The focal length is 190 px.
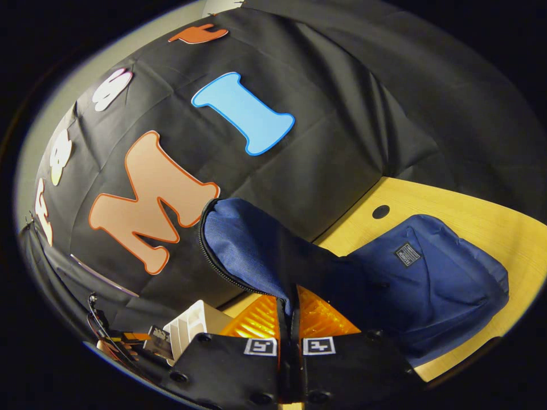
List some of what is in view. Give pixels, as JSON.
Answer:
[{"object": "schoolbag", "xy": [427, 285]}]

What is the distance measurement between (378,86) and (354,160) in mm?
329

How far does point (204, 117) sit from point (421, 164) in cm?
73.4

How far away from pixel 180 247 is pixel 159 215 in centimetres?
11.4

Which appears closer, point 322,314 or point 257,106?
point 322,314

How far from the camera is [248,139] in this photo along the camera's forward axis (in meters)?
0.432

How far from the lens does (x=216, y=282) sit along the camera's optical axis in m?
0.499

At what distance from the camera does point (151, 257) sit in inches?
16.28

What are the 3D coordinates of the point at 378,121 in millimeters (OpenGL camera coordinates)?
(333, 314, -461)

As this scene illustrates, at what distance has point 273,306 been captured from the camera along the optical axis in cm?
9.7

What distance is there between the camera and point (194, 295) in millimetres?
491

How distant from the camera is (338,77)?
16.00 inches

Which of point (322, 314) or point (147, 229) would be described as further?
point (147, 229)

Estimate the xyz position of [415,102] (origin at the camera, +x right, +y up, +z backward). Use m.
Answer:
(0.462, 0.404, -0.371)

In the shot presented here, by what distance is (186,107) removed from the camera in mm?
389

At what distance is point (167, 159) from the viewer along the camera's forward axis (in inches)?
15.49

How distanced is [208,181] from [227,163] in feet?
0.226

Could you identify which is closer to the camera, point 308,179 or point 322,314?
point 322,314
